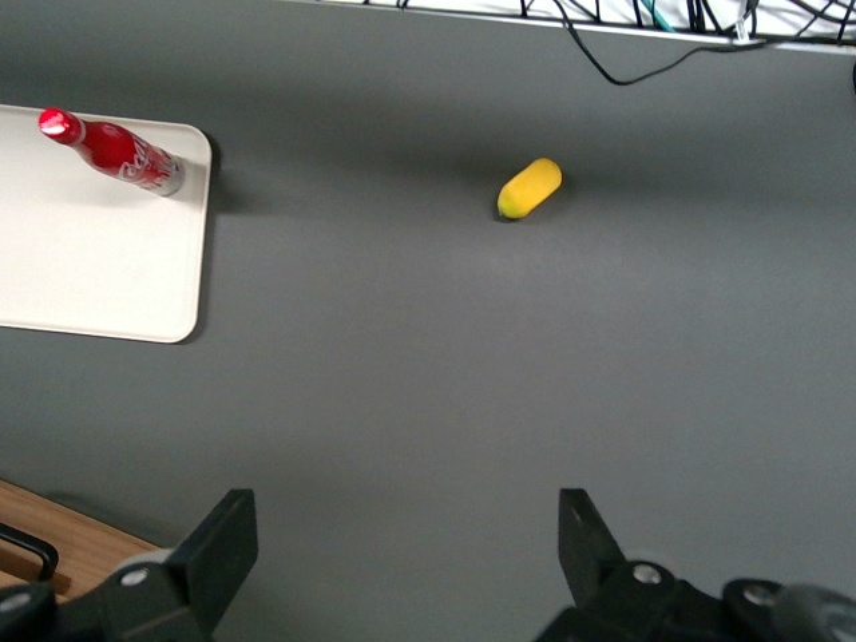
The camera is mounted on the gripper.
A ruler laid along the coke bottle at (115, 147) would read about 172 millimetres.
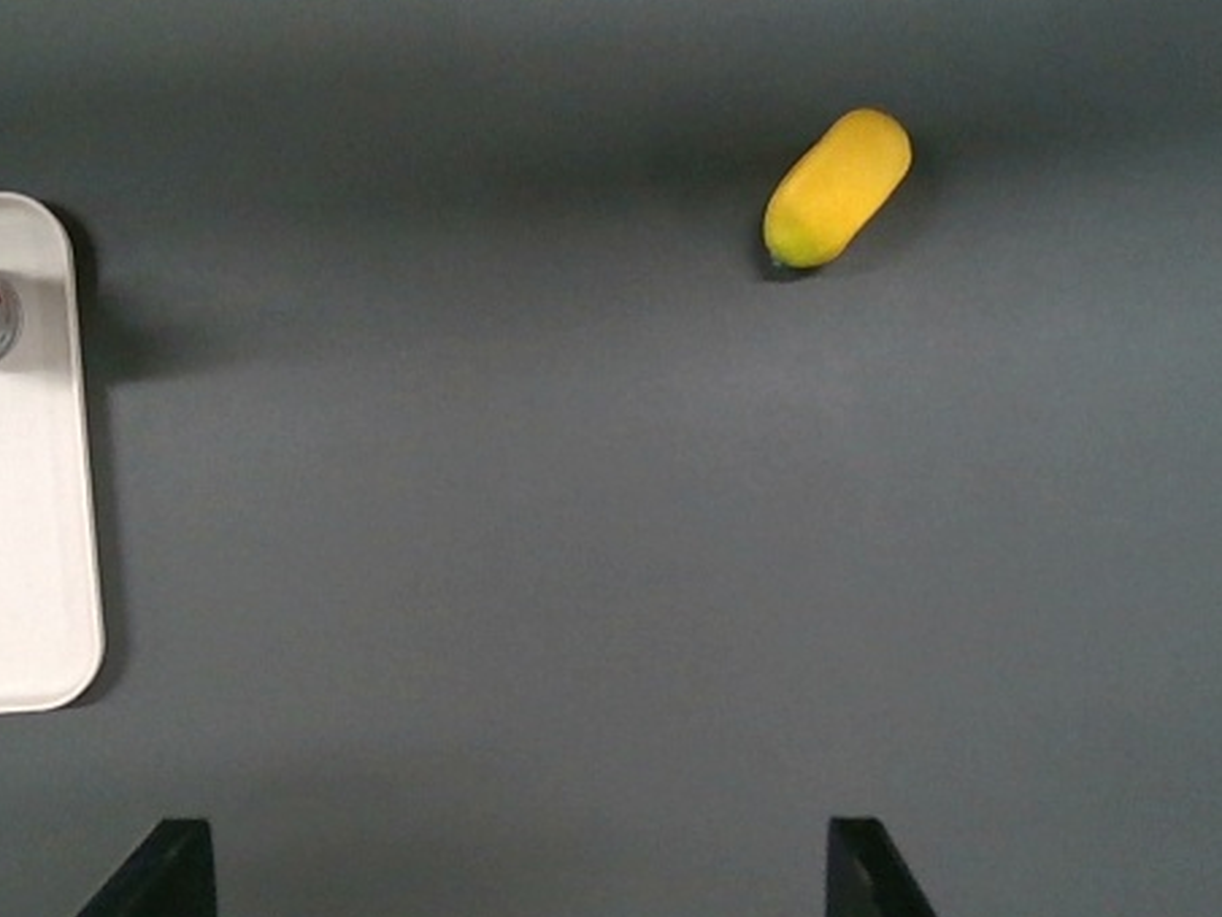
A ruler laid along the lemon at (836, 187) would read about 87 millimetres.
